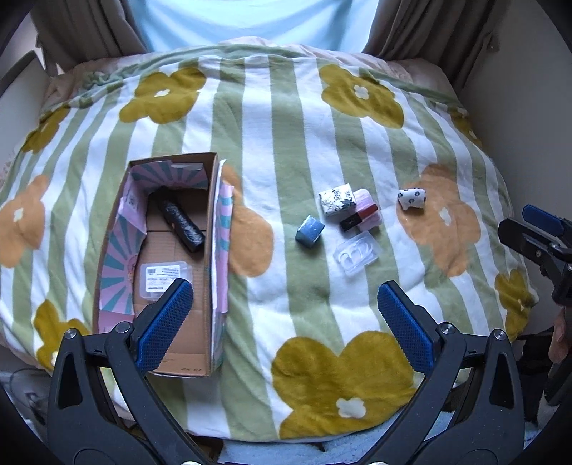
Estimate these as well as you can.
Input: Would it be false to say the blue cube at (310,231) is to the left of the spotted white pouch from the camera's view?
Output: no
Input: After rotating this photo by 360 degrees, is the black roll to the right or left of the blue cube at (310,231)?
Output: left
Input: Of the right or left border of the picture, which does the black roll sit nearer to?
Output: left
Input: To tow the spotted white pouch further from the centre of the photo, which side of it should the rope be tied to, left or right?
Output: right
